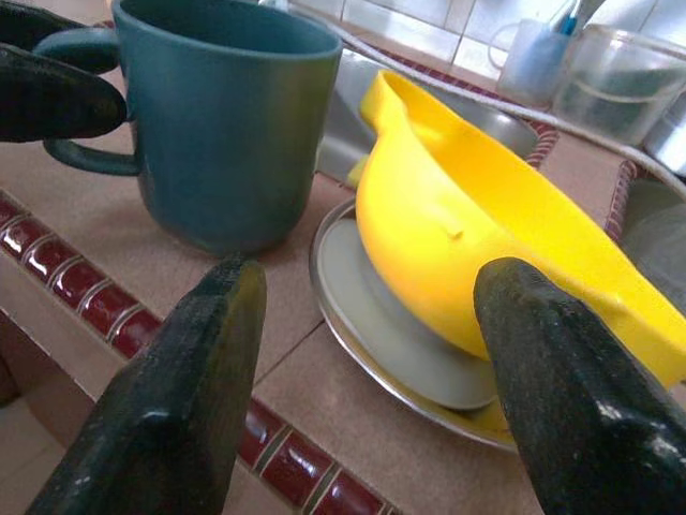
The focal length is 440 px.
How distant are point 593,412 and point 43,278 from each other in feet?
0.684

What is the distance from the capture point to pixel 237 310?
7.8 centimetres

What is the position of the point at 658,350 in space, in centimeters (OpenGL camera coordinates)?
(8.6, -2.6, -11.6)

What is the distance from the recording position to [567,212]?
192 mm

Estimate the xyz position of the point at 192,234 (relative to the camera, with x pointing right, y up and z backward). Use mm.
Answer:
(-63, 8, -181)

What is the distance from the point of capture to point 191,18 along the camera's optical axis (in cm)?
18.3

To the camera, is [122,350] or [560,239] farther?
[560,239]

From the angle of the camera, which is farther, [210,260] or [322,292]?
[210,260]

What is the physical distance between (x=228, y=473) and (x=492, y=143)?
177 millimetres

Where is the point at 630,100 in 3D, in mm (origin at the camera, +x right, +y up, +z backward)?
(281, 149, -417)

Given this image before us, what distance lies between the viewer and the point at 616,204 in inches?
13.97

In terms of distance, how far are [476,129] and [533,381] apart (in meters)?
0.150

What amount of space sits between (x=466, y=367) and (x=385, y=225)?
63 mm

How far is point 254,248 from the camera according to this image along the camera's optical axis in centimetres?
19.9

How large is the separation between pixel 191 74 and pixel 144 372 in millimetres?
109

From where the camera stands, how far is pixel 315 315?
0.193 metres

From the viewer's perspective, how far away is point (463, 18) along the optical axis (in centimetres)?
56.8

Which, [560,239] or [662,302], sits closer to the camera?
[662,302]

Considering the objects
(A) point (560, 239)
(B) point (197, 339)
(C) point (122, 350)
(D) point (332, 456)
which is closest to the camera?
(B) point (197, 339)

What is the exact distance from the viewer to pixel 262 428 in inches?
5.96

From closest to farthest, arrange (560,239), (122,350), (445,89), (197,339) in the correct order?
1. (197,339)
2. (122,350)
3. (560,239)
4. (445,89)

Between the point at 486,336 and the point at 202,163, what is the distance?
4.57 inches

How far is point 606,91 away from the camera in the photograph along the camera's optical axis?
0.424 m
